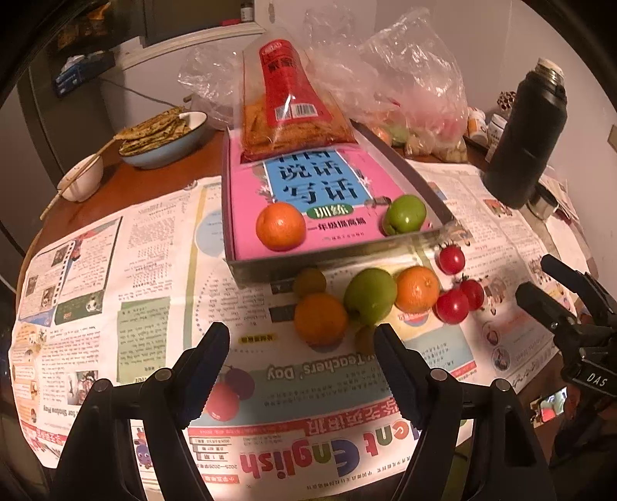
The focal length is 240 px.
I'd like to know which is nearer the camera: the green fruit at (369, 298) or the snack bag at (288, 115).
the green fruit
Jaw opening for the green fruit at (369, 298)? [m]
0.037 m
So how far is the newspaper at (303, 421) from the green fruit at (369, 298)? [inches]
4.0 in
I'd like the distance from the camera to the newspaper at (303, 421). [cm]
14.1 cm
